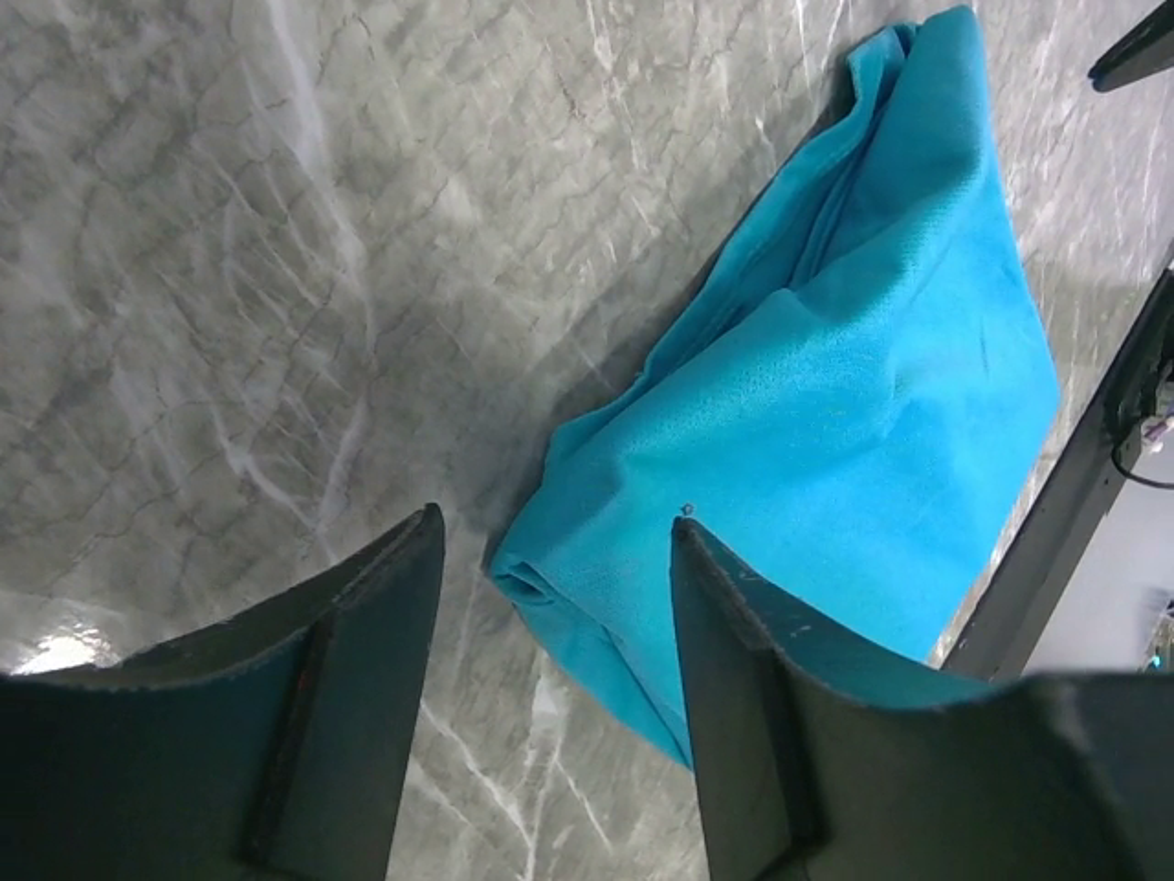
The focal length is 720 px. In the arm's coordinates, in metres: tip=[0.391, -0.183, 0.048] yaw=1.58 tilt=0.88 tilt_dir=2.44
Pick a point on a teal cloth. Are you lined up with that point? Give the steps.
Teal cloth: at (846, 404)
Where the gripper would land if lowered straight down: (469, 486)
Gap right in the picture ≈ 0.086 m
Gap up in the picture ≈ 0.017 m
Picture right, in the arm's axes = (cos(yaw), sin(yaw)) = (cos(1.58), sin(1.58)) = (-0.009, 1.000)
Picture up, in the arm's axes = (-sin(yaw), cos(yaw)) = (-1.000, -0.009)
Move = gap right × picture right + gap up × picture up = 0.086 × (-0.009, 1.000) + 0.017 × (-1.000, -0.009) = (-0.018, 0.086) m
Target = tip + move = (0.391, -0.183) + (-0.018, 0.086) = (0.373, -0.097) m
Length of the move = √((-0.018)² + 0.086²) = 0.088 m
Lined up (within 0.02 m)? 0.088 ≥ 0.02, so no
